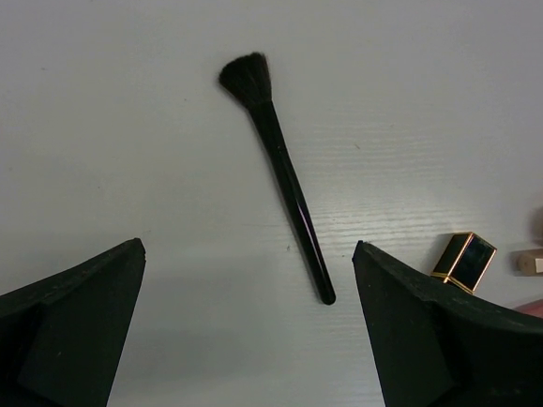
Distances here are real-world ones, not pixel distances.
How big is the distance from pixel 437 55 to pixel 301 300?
223 mm

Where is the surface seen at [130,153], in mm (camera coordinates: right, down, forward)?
(-101, -36, 262)

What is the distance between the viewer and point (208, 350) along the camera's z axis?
0.827 feet

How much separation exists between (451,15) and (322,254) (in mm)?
226

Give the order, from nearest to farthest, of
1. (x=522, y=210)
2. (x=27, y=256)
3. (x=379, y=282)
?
(x=379, y=282) < (x=27, y=256) < (x=522, y=210)

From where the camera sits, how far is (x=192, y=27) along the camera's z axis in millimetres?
279

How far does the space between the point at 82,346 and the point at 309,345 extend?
0.190 m

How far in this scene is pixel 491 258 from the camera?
10.28 inches

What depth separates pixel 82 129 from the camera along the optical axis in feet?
0.854

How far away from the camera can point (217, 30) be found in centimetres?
28.0

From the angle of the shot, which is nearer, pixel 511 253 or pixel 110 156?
pixel 110 156

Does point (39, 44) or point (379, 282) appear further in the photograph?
point (39, 44)

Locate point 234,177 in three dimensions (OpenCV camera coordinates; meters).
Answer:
(-0.027, -0.019, 0.268)

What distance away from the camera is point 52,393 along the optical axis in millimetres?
85

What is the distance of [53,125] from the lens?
0.848 ft

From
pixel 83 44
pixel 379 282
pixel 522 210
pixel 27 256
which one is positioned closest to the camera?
pixel 379 282

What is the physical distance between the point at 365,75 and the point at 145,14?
6.91 inches

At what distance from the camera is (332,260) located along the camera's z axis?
0.882ft

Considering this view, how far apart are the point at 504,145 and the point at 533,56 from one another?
0.084 m

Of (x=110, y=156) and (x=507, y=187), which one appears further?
(x=507, y=187)

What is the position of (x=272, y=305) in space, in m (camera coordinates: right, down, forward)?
(0.001, 0.072, 0.260)

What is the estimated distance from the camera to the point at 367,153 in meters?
0.282

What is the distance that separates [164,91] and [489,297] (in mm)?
288
